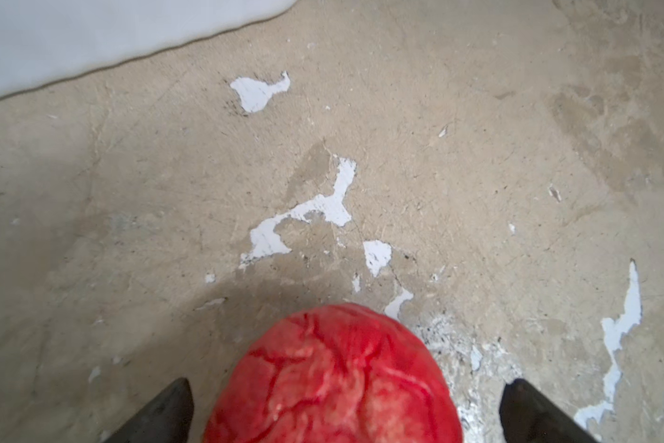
To grab the white tub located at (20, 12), do I steer left or right? Answer: Left.
What is the up/down distance the TCP must travel in the tool frame to align with the white tub? Answer: Up 0.097 m.
